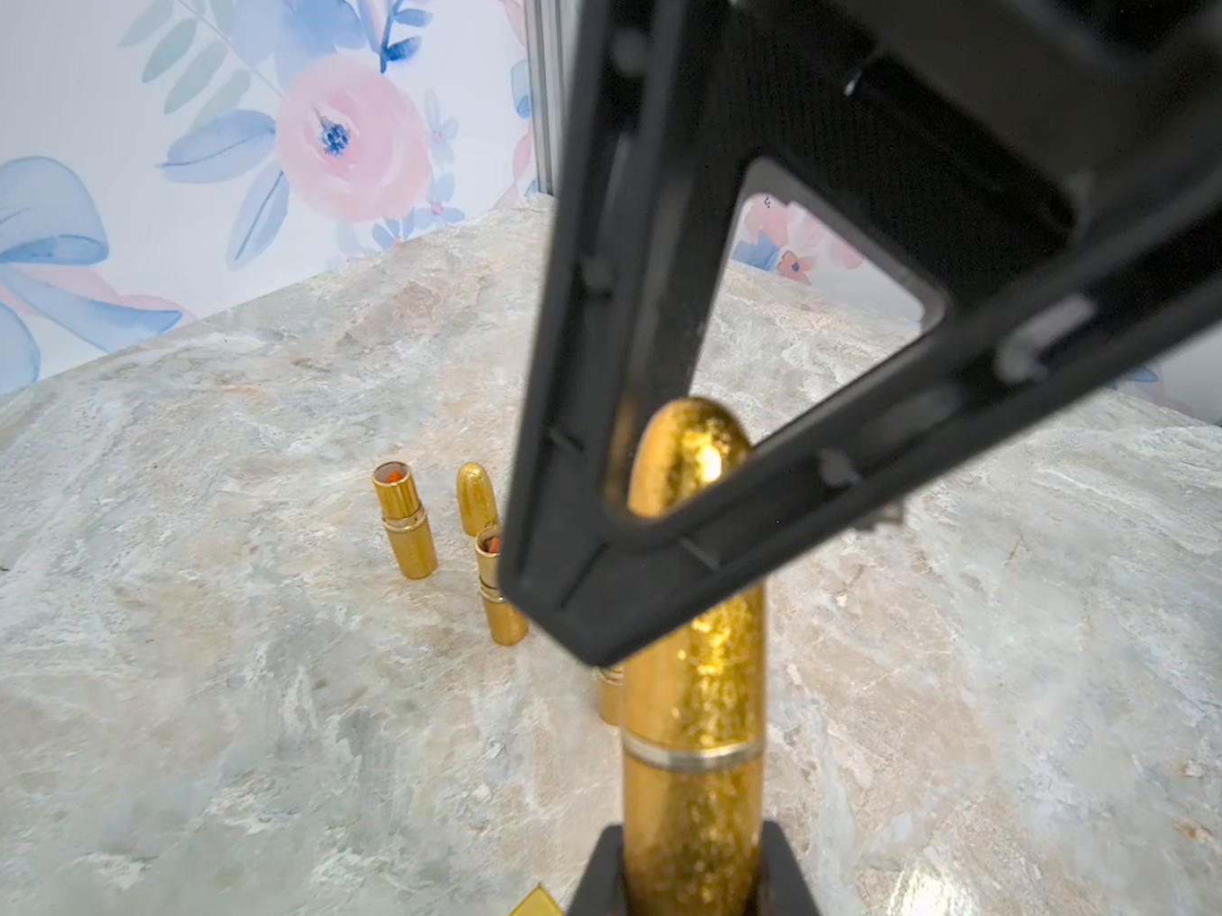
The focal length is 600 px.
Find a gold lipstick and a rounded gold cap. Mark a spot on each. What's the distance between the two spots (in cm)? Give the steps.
Gold lipstick: pixel (396, 492), depth ≈ 27.8 cm
Rounded gold cap: pixel (474, 488), depth ≈ 31.9 cm
Offset across the image ≈ 2.1 cm
Depth offset = 31.9 − 27.8 = 4.1 cm
Distance = √(offset across the image² + depth offset²) = √(2.1² + 4.1²) = 4.6 cm
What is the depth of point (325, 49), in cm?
48.0
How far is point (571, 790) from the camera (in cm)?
24.4
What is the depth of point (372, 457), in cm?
37.0
